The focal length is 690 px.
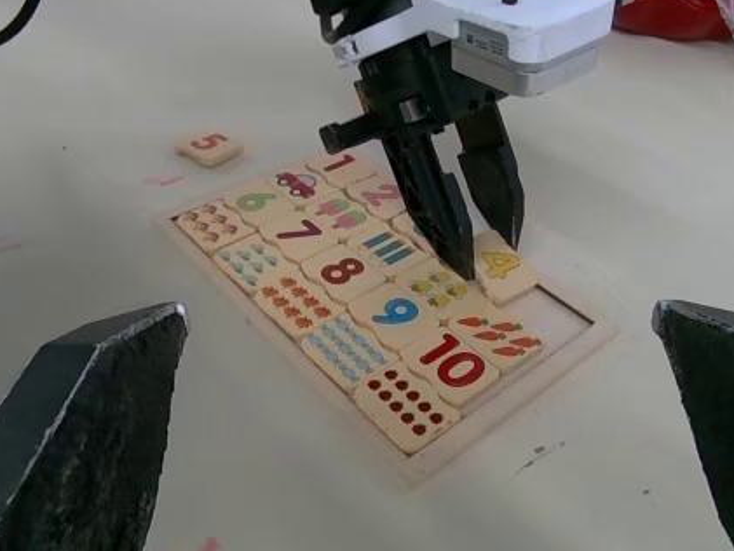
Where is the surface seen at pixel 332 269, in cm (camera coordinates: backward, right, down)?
(-32.5, -1.7, -0.3)

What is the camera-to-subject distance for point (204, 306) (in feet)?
1.015

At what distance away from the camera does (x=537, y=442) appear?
260 millimetres

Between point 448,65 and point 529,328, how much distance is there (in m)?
0.118

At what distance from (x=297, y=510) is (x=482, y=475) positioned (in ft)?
0.222

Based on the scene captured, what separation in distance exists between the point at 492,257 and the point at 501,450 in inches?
4.30

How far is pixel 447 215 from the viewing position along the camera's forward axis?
0.310 metres

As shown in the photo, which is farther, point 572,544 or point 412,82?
point 412,82

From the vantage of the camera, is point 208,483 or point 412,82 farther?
point 412,82

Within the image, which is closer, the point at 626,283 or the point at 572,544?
the point at 572,544

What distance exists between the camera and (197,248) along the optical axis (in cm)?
33.9

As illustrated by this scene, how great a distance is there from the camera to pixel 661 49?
1.775 feet

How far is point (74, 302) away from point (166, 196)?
3.52 inches

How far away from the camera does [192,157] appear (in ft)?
1.324

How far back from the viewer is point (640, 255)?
345 mm

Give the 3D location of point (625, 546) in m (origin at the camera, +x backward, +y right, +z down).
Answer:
(-0.229, 0.086, 0.091)

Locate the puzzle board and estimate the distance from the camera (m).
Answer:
[565,347], 0.296 m

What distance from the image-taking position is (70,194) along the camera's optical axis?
37.4 centimetres
